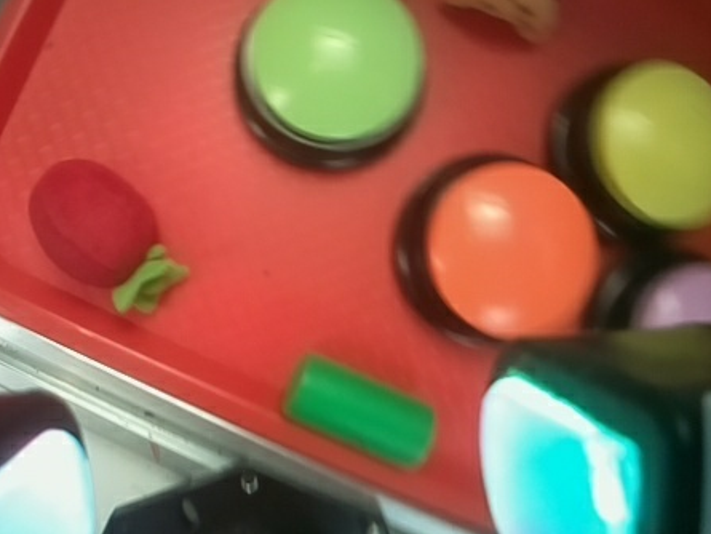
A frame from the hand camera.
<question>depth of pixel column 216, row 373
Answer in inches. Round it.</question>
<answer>9</answer>
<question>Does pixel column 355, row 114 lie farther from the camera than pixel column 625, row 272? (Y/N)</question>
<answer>N</answer>
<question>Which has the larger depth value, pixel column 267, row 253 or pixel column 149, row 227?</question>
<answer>pixel column 267, row 253</answer>
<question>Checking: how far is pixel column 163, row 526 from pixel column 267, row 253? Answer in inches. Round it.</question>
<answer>5</answer>
